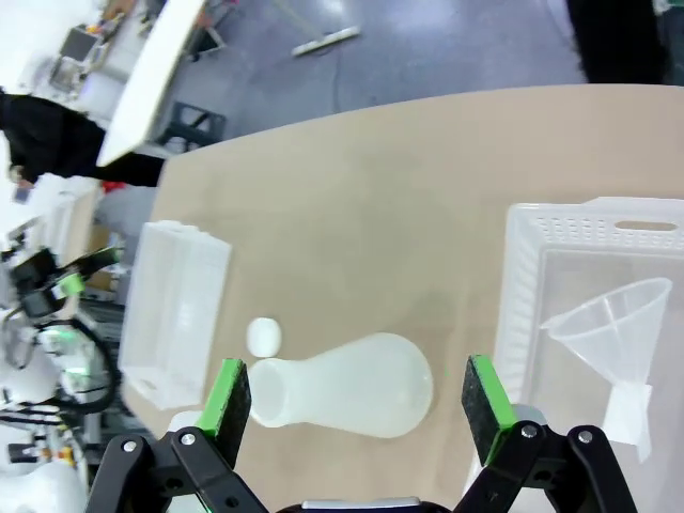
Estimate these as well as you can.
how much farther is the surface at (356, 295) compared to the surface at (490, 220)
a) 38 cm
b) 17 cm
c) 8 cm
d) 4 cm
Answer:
c)
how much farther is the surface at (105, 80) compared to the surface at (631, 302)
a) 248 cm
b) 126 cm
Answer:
a)
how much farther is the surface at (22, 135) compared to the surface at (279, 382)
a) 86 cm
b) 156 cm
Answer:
a)
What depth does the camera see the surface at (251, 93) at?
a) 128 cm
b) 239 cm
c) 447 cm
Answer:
b)
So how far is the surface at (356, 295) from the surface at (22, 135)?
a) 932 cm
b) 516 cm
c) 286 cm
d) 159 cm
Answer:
d)
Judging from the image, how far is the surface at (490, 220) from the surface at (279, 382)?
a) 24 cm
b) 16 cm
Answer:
a)
